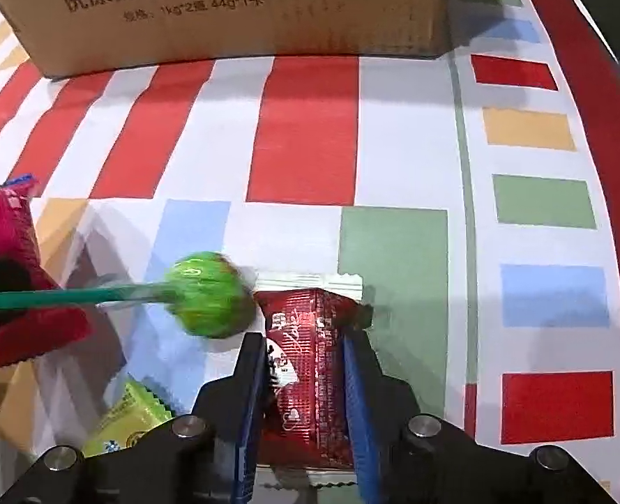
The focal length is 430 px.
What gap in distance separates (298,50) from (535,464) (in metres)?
0.189

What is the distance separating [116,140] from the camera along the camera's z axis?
18.4 cm

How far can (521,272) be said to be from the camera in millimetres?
132

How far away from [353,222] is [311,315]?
44 millimetres

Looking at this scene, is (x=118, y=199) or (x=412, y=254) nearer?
(x=412, y=254)

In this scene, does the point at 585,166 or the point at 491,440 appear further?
the point at 585,166

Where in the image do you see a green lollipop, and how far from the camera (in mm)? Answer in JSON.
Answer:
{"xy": [209, 295], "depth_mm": 123}

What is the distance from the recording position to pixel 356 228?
148mm

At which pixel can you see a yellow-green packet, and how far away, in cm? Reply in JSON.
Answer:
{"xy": [127, 422], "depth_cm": 11.9}

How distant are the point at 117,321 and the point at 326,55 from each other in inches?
5.89

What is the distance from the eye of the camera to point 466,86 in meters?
0.171

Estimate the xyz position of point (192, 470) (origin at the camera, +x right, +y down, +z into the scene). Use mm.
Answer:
(-22, 41, 71)

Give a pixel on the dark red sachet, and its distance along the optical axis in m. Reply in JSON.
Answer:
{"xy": [309, 377], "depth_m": 0.110}

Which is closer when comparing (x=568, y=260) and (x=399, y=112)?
(x=568, y=260)

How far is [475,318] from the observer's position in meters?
0.128

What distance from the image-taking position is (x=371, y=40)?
177 mm

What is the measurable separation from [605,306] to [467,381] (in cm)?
5.7

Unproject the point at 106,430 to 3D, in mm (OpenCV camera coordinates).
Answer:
(-66, 59, 121)

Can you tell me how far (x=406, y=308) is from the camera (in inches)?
5.23

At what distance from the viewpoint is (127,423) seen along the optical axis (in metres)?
0.119
